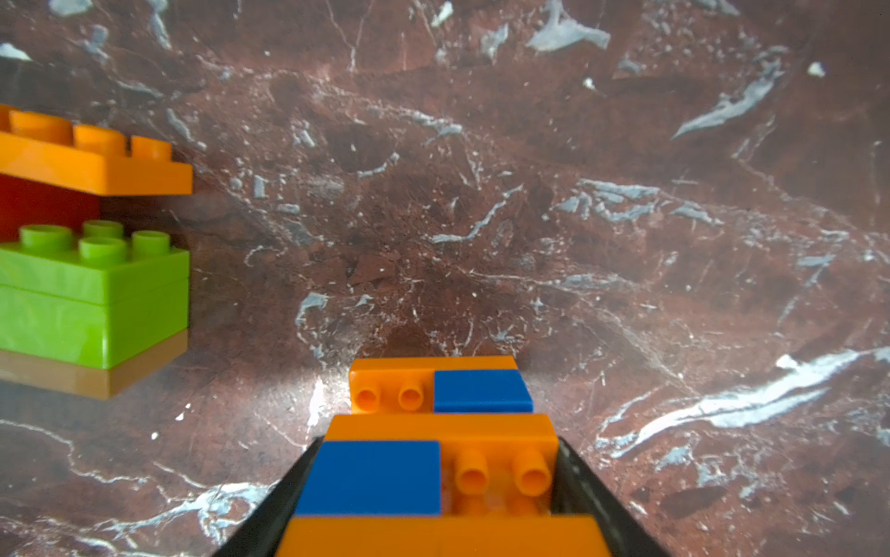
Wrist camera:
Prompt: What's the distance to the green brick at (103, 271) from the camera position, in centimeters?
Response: The green brick at (103, 271) sits about 8.6cm away.

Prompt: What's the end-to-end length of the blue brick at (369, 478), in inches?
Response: Roughly 1.2in at its longest.

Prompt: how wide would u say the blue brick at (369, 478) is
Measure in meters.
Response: It measures about 0.017m.

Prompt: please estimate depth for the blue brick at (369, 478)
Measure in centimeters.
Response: 7.3cm from the camera.

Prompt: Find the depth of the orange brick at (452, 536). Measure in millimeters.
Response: Roughly 60mm.

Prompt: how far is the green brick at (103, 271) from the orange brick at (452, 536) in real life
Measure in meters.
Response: About 0.110m apart.

